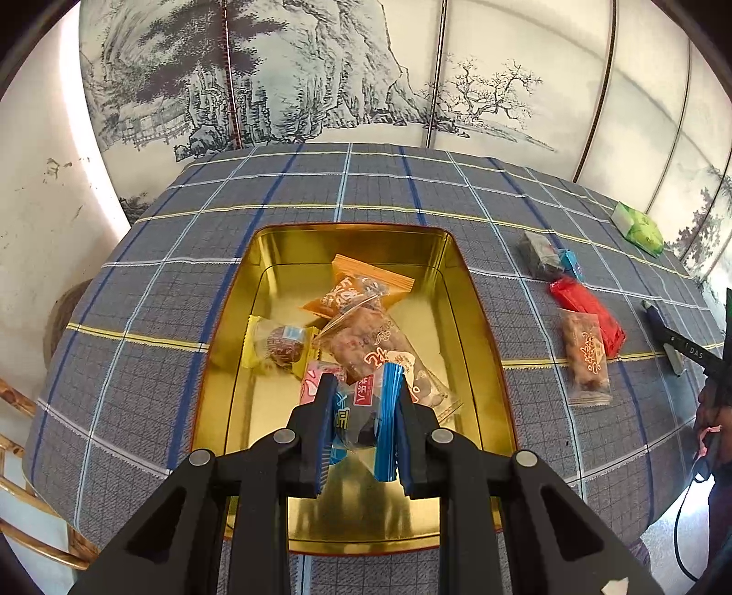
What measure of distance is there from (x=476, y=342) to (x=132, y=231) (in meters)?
0.490

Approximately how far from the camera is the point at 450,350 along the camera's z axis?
220 mm

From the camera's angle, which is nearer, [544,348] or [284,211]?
[544,348]

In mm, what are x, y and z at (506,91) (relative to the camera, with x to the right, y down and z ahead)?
(360, -556, 482)

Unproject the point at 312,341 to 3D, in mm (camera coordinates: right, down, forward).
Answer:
(-35, 20, 190)

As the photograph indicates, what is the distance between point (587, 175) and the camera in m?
0.603

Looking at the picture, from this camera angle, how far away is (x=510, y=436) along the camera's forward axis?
0.130 metres

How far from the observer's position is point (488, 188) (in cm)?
41.9

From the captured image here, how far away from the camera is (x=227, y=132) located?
0.551 m

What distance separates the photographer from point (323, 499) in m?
0.147

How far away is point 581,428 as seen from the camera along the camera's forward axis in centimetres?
17.1

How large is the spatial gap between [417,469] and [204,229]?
36.4 centimetres

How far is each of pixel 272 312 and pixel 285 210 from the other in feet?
0.550

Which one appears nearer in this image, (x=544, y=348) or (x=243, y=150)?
(x=544, y=348)

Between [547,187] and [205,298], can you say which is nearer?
[205,298]

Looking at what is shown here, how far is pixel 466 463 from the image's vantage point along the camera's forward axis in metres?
0.062

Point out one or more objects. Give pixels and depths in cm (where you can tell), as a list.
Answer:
- open gold metal tin (476, 321): 18.9 cm
- small blue-wrapped snack (366, 417)

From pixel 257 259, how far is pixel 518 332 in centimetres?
24.5
